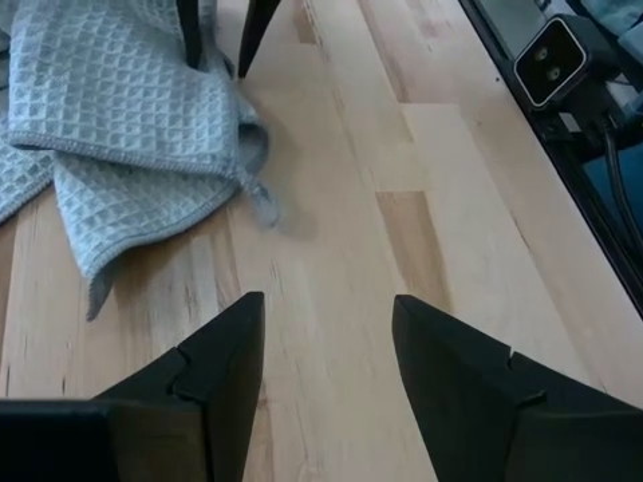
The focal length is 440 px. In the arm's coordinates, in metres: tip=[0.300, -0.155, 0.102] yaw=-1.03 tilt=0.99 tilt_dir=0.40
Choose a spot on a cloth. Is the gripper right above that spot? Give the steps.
Cloth: pixel (62, 127)
Where the gripper would land: (273, 414)
Gap right in the image: about -0.109 m
Gap up in the image: about 0.113 m
Image right, in the arm's axes = (cos(yaw), sin(yaw)) = (cos(-1.03), sin(-1.03)) = (0.515, -0.857)
Image up, in the arm's axes = (-sin(yaw), cos(yaw)) = (0.857, 0.515)
Move = gap right * image right + gap up * image up = -0.109 * (0.515, -0.857) + 0.113 * (0.857, 0.515) = (0.041, 0.152) m
Target = tip + move = (0.300, -0.155) + (0.041, 0.152) = (0.341, -0.003) m
Length of the move = sqrt(0.041^2 + 0.152^2) = 0.157 m
Lined up (within 0.02 m)? 0.157 >= 0.02, so no
